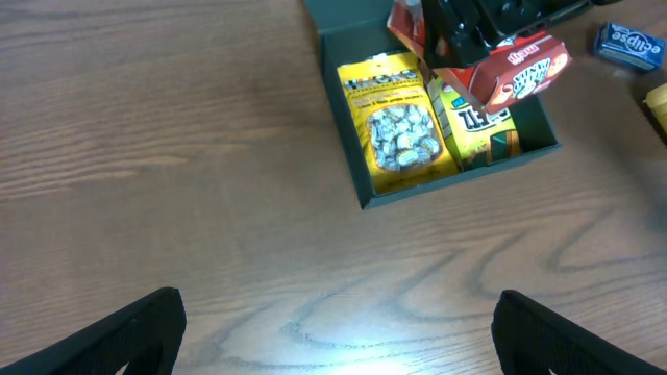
Fingertips to the container located at 364,188, what's the distance?
=> The fingertips are 25.1 cm from the container located at 364,188.
Which way to the red box located at 526,64 from the tool tip, left or right?
=> Right, no doubt.
What is the projected distance from the fingertips to the red box located at 526,64 along the approach direction?
=> 19.1 cm forward.
